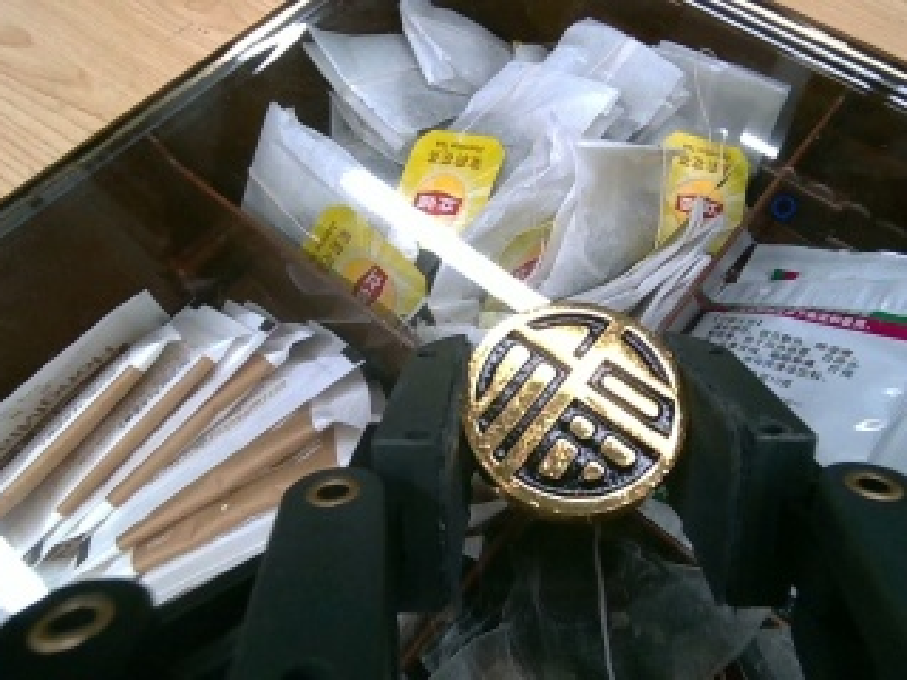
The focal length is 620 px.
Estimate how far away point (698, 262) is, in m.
0.134
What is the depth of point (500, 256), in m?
0.138
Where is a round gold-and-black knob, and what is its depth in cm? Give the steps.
Location: (571, 412)
Endpoints: (573, 304), (573, 517)
Size in the image = 517 − 304 = 213 px
Actual size ≈ 3.1 cm
Distance = focal length × actual size / size in the image = 620 × 3.1 / 213 = 9.0 cm
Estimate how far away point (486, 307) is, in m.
0.138
